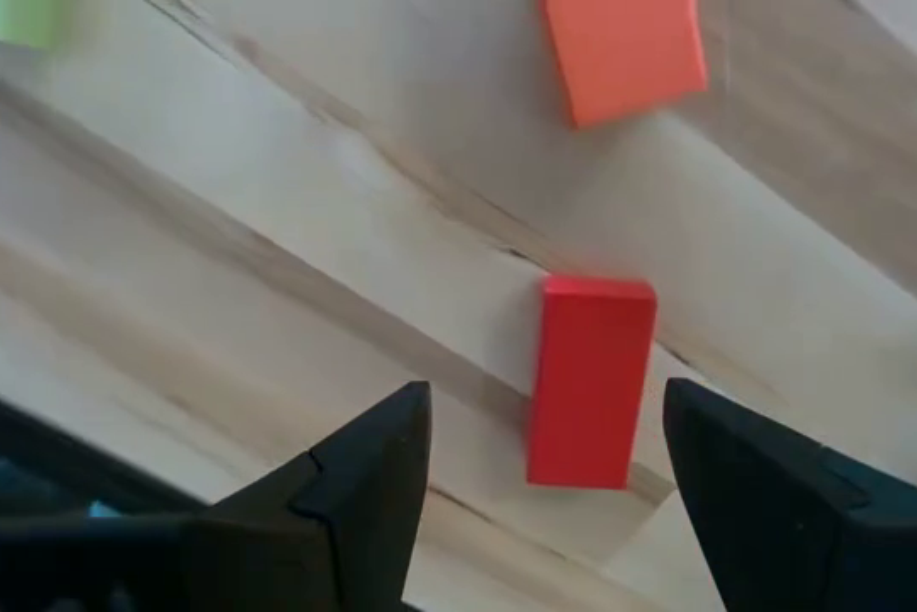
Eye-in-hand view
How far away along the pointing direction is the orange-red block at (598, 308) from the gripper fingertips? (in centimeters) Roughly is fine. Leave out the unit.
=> 4
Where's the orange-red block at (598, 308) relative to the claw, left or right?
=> right
